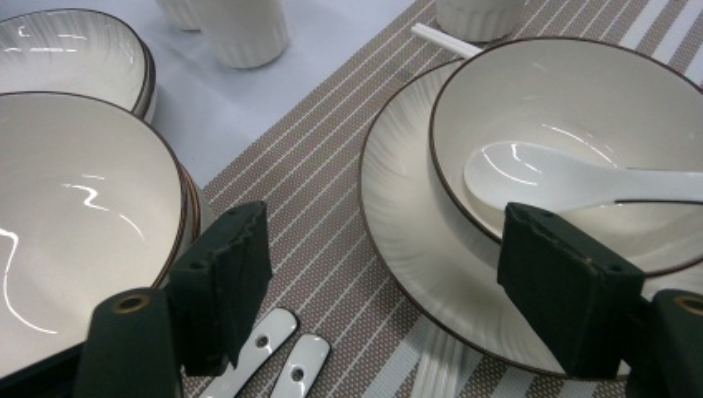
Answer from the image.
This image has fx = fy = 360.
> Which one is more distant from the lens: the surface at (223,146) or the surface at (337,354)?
surface at (223,146)
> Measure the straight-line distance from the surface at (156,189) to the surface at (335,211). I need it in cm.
9.6
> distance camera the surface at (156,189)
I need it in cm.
15.8
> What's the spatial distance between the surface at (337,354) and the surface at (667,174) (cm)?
15.9
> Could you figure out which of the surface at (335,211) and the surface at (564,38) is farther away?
surface at (335,211)
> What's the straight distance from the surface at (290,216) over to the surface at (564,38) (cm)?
16.6
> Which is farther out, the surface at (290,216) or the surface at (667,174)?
surface at (290,216)
